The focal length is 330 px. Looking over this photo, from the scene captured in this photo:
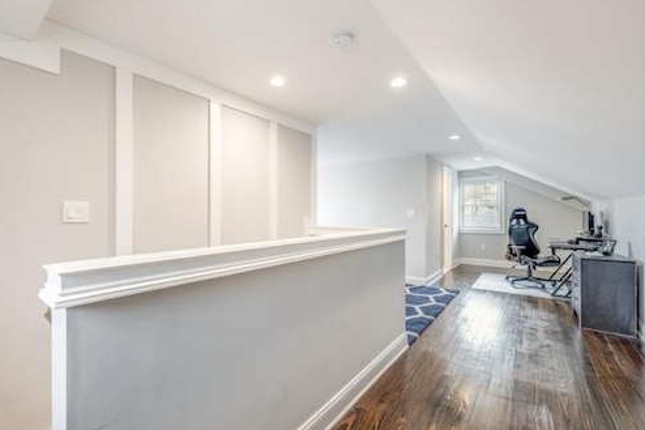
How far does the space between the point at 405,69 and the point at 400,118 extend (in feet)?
3.90

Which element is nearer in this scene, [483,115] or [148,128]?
[148,128]

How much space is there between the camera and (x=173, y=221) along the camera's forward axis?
222 cm

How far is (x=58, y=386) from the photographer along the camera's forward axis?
2.49ft

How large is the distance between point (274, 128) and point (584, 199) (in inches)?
229

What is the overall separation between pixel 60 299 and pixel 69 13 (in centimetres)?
162

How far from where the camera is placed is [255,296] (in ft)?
4.38

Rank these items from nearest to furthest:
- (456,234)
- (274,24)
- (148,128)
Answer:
(274,24) < (148,128) < (456,234)

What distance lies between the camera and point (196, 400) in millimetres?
1098

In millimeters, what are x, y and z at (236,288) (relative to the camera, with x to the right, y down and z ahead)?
(-341, 285, 1246)

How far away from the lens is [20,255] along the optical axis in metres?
1.47

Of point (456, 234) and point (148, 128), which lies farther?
point (456, 234)

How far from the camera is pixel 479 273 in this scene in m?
6.49

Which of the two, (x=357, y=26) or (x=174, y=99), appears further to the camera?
(x=174, y=99)

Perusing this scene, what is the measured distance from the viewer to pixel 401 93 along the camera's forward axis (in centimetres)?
280

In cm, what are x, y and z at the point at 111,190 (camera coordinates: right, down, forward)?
(-129, -15, 184)

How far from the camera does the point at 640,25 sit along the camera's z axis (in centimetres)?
101

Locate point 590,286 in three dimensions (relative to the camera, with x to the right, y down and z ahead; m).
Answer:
(2.69, 0.73, 3.67)

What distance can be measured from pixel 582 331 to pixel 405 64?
3.28m

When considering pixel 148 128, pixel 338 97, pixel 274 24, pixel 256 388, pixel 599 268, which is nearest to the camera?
pixel 256 388

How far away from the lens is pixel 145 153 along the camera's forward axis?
2.04 meters

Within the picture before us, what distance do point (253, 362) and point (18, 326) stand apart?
124 centimetres

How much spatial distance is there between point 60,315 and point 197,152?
6.07 feet
